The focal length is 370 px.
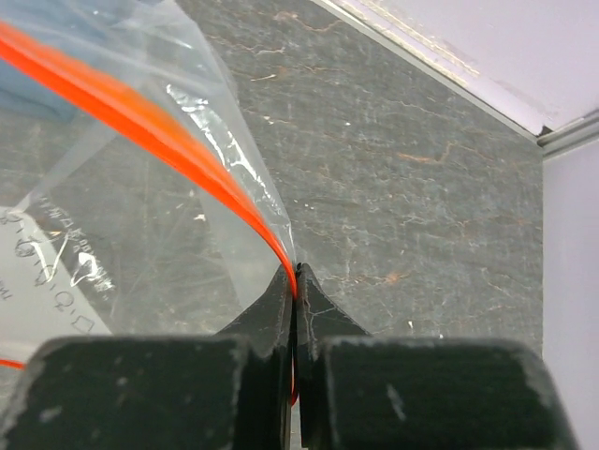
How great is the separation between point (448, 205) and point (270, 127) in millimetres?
267

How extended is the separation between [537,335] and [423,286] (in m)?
0.210

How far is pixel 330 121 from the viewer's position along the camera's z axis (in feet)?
1.494

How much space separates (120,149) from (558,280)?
0.621 meters

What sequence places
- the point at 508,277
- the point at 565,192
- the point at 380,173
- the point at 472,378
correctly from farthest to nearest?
the point at 565,192, the point at 508,277, the point at 380,173, the point at 472,378

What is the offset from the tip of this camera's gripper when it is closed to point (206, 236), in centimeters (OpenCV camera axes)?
(-8.8, -0.7, 20.6)

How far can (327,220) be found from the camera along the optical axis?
16.38 inches

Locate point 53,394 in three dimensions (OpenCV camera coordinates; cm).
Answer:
(-2.1, 1.4, 3.1)

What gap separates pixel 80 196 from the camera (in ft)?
1.039

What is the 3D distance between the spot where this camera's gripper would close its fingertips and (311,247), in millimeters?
250

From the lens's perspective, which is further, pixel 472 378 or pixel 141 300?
pixel 141 300

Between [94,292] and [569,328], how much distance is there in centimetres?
60.1

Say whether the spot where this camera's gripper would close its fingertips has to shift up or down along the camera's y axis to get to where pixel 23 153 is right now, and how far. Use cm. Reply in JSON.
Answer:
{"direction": "up", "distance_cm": 7.9}

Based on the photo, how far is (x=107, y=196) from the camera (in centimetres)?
32.6

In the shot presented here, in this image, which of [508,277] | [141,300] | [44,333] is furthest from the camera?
[508,277]

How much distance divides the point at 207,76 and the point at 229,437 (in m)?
0.418

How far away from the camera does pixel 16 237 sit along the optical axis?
11.33 inches

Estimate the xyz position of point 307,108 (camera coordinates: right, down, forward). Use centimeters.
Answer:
(1.0, -14.4, 44.6)

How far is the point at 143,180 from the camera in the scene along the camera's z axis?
0.343 m

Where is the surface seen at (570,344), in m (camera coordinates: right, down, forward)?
(0.380, 0.166, 0.506)

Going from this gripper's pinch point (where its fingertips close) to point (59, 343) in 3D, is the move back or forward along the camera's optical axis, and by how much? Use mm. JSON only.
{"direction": "back", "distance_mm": 115}

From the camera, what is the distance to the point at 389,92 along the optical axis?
0.513m

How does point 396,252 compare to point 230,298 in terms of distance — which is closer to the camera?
point 230,298

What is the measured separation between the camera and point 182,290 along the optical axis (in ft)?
1.096

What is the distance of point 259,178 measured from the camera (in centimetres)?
39.3

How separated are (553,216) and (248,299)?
53.4 centimetres

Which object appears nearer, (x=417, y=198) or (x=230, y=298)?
(x=230, y=298)
